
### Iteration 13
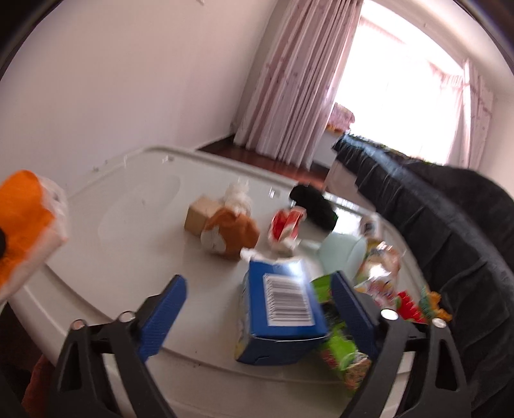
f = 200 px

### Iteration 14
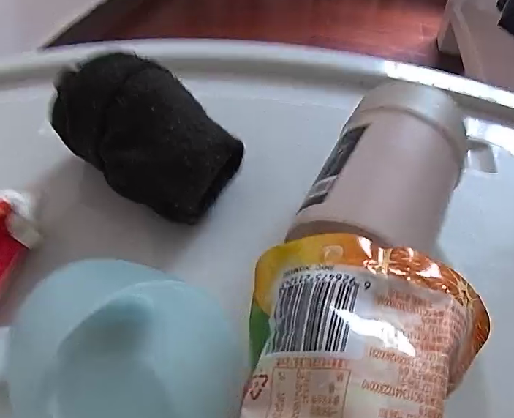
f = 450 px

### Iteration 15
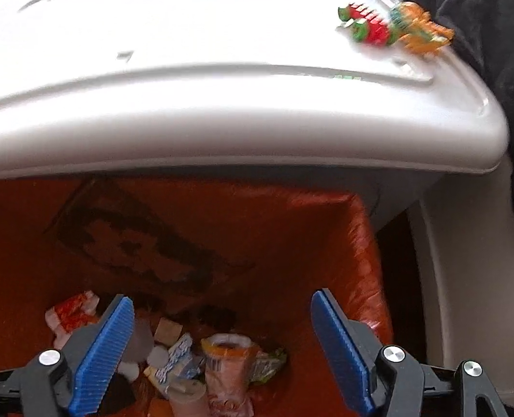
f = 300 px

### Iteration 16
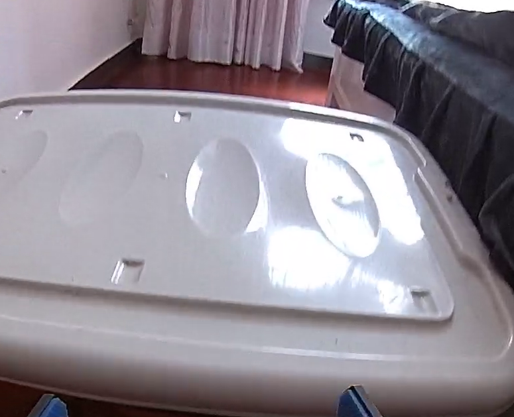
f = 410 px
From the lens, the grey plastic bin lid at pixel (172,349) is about 0.221 meters away.
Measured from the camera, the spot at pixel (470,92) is 0.447 meters away.
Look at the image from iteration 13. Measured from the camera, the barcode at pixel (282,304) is 0.112 meters away.
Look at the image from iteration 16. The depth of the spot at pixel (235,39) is 1.941 meters.
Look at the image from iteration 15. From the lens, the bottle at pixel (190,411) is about 0.285 meters away.
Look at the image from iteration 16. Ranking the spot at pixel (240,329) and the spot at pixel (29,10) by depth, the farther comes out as the spot at pixel (29,10).
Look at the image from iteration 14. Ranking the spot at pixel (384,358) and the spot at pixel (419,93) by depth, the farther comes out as the spot at pixel (419,93).
